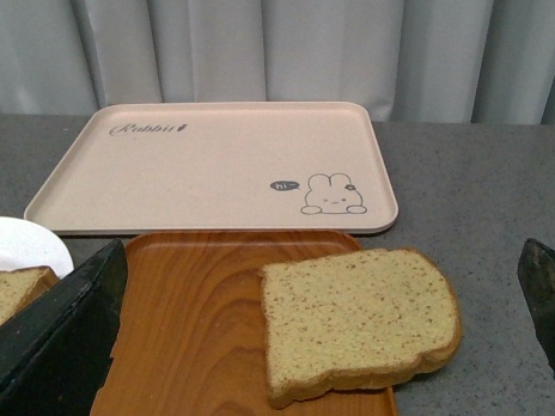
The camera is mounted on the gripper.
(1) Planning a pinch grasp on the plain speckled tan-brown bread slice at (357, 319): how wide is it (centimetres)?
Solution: 14.0 cm.
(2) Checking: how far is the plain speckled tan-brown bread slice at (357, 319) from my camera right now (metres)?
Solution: 0.345 m.
